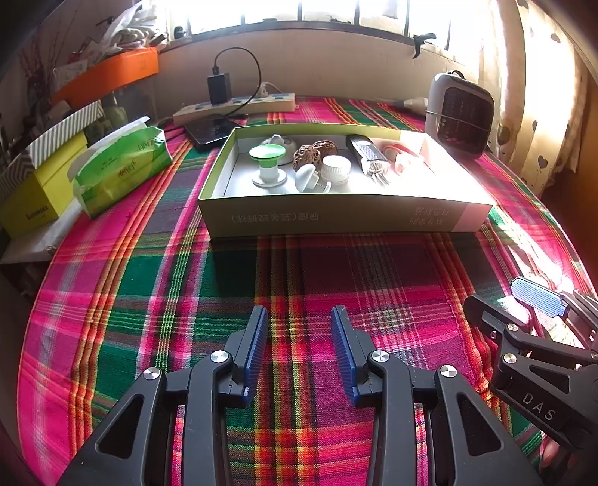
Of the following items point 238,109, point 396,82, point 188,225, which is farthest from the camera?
point 396,82

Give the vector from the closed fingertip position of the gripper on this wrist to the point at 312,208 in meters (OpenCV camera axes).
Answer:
(0.009, -0.065, 0.016)

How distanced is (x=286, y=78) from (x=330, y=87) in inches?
4.53

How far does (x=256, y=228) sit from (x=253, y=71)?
51.4 centimetres

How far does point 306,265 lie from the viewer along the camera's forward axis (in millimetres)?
150

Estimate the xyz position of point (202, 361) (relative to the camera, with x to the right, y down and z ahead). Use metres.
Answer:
(-0.035, 0.039, 0.073)

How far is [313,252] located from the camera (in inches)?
6.18

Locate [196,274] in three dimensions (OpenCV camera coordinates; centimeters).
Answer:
(-7.0, 1.4, 14.6)

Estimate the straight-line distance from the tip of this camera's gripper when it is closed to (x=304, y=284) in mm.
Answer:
20

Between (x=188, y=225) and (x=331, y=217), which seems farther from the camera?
(x=188, y=225)

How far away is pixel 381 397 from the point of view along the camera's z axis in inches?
2.31

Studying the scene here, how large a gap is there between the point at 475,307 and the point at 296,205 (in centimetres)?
13.6

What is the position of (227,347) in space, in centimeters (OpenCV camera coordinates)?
(-2.9, 3.7, 8.4)

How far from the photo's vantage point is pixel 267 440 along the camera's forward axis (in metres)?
0.083

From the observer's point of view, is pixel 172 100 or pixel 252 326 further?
pixel 172 100

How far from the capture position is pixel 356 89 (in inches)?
18.62

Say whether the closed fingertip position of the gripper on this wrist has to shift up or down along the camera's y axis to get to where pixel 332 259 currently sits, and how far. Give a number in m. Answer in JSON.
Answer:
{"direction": "up", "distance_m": 0.031}

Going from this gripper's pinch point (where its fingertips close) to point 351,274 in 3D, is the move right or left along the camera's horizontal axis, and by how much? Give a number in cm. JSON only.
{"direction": "right", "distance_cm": 3.4}

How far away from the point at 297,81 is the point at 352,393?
24.29 inches

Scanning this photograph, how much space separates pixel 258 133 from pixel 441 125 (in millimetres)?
264

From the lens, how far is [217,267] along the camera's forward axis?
0.149m

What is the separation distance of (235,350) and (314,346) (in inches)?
1.92

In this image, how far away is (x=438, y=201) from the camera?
0.142 metres

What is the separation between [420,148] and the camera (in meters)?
0.249

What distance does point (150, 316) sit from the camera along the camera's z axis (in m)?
0.124

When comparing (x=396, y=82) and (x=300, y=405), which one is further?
(x=396, y=82)

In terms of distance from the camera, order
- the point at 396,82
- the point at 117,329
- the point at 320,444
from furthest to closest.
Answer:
1. the point at 396,82
2. the point at 117,329
3. the point at 320,444
